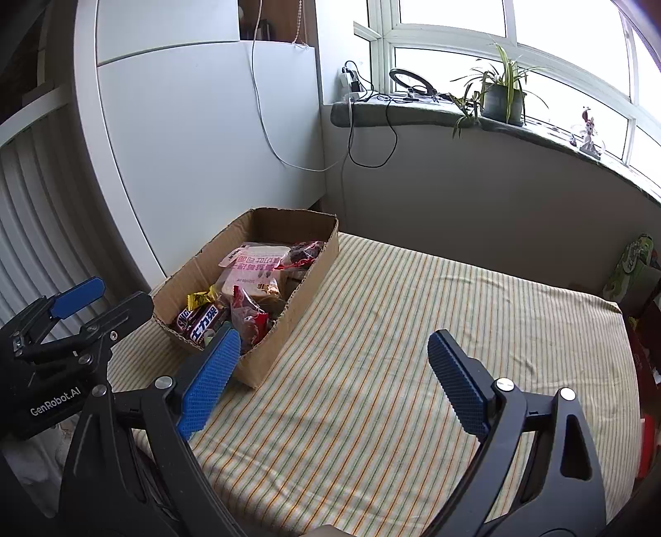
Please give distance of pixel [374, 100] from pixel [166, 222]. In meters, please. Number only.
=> 0.65
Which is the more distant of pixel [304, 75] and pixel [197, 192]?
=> pixel [304, 75]
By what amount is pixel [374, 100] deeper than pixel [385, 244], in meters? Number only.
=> 0.23
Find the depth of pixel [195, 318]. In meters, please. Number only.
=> 0.29
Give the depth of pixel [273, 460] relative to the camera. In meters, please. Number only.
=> 0.18
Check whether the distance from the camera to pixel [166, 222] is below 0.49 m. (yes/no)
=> yes
